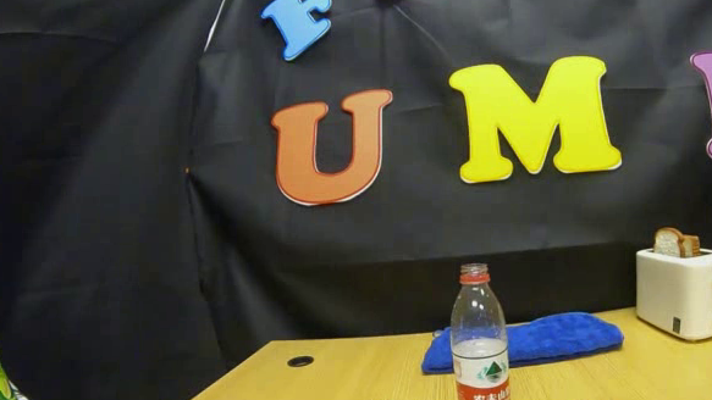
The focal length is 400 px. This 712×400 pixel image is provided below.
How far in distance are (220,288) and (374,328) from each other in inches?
16.53

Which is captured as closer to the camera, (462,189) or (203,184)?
(462,189)

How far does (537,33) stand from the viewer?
76.3 cm

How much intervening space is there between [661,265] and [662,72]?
51.0 centimetres

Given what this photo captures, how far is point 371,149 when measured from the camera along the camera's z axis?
870mm

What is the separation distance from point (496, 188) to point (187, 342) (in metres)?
0.834

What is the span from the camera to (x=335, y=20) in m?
0.975

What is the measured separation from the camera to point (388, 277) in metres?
0.815

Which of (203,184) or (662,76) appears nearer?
(662,76)

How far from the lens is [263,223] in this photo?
0.915 metres

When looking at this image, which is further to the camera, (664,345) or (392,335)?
(392,335)

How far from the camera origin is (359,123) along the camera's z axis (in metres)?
0.891

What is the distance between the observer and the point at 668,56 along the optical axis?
626mm

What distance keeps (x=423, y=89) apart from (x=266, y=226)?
499 mm

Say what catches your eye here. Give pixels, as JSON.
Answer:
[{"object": "clear plastic water bottle", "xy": [481, 357]}]

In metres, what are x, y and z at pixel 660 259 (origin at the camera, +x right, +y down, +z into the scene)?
(0.512, 0.100, 0.511)

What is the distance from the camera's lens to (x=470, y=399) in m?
0.329

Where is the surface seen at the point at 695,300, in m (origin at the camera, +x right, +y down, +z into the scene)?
(0.502, 0.159, 0.403)
